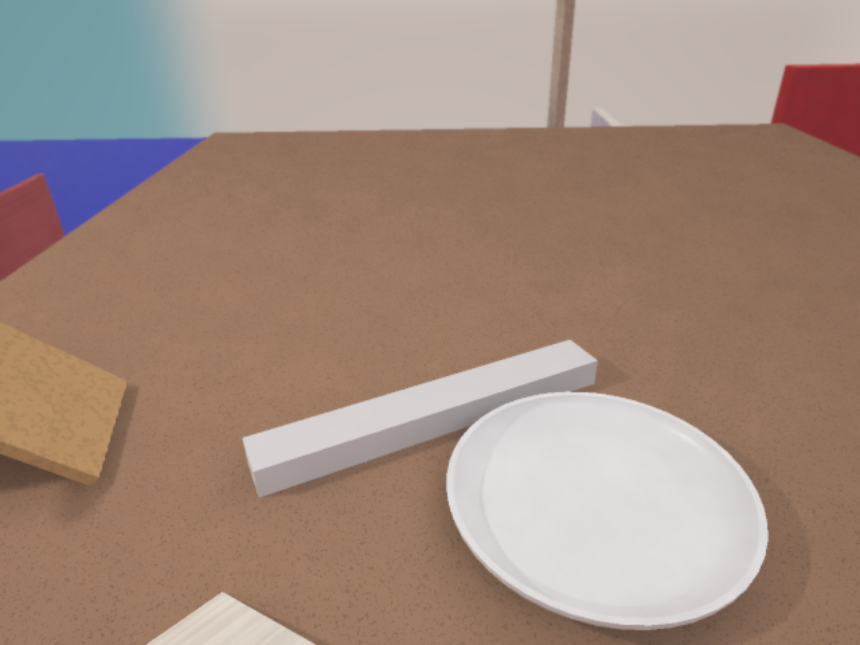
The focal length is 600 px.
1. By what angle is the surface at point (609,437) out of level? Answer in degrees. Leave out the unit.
0
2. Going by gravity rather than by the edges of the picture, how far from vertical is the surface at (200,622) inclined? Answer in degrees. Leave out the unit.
57
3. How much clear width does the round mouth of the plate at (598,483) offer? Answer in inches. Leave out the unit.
6
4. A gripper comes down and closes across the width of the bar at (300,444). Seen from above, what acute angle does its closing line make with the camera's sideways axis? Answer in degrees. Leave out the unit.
65
